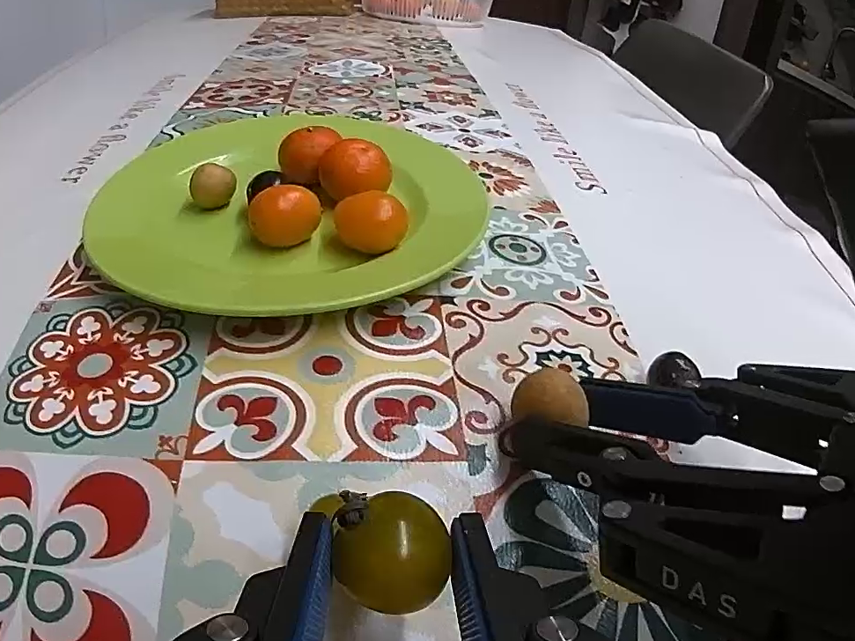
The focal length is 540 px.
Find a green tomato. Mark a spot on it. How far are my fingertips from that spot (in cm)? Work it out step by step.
Where the fingertips would meet: at (390, 531), depth ≈ 13.1 cm
Green tomato: at (394, 563), depth ≈ 11.0 cm
Ahead = object depth − fingertip depth = 11.0 − 13.1 = -2.1 cm
Right of the fingertips ≈ 0.1 cm
Down from the fingertips ≈ 0.2 cm
Distance = √(ahead² + right² + down²) = √((-2.1)² + 0.1² + 0.2²) = 2.1 cm
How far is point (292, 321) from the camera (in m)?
0.231
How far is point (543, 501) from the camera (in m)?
0.180
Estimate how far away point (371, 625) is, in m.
0.147
